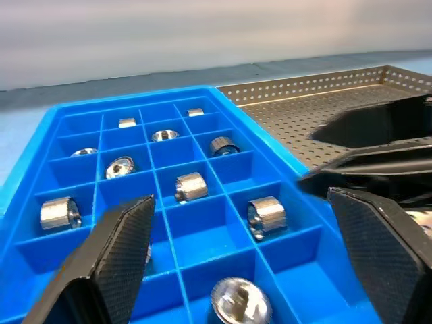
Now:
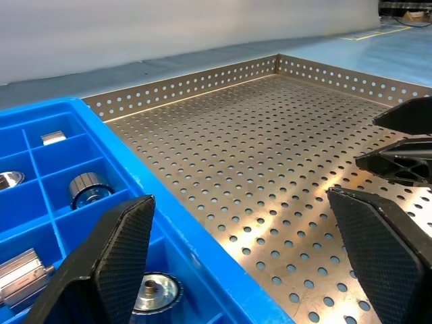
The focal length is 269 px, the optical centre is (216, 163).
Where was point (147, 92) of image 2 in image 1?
[260, 89]
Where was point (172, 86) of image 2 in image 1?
[281, 85]
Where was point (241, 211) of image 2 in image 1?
hidden
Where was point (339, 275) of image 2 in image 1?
hidden
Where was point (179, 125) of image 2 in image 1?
[284, 118]
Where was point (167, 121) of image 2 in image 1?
[274, 113]
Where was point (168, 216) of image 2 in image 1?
[289, 164]
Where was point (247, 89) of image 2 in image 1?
[348, 95]
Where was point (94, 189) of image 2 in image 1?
[228, 147]
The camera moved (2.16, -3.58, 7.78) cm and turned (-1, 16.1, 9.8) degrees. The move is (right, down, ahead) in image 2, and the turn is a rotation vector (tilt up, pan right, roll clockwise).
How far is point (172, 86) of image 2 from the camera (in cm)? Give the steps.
Match in image 1: (281, 85)
Lens distortion: small
Corrected for the turn = (281, 85) rotated by (1, -16.1, -9.8) degrees = (190, 78)
Disparity in x = 190 - 172 = 18 px
Pixels from centre = 190 - 216 = -26 px
Depth = (focal length * move right - pixels from centre * move ahead) / disparity = (269 * 2.16 - (-26) * 7.78) / 18 = (581.04 - (-202.28)) / 18 = 783.32 / 18 = 43.5 cm
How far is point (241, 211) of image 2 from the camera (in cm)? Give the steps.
Match in image 1: hidden, so can't triangulate
Depth by eye ≈ 22.5 cm
